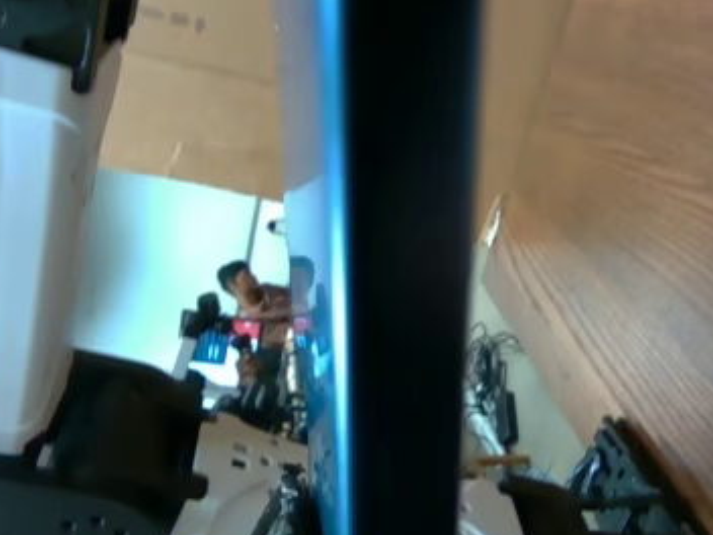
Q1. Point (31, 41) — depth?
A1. roughly 19.8 cm

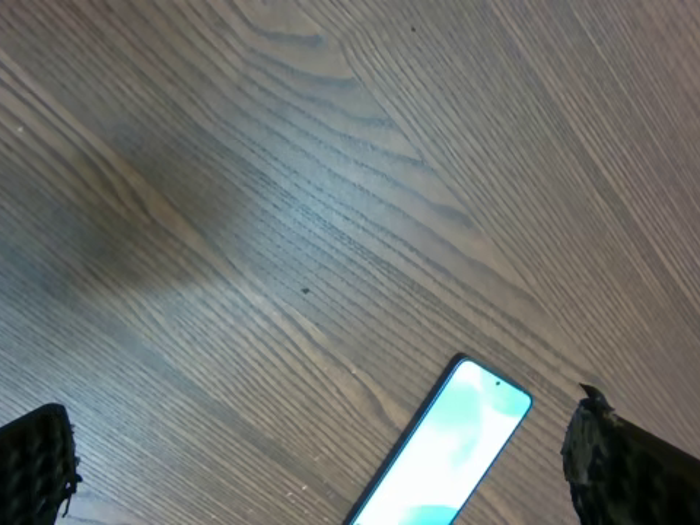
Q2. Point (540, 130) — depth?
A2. roughly 32.0 cm

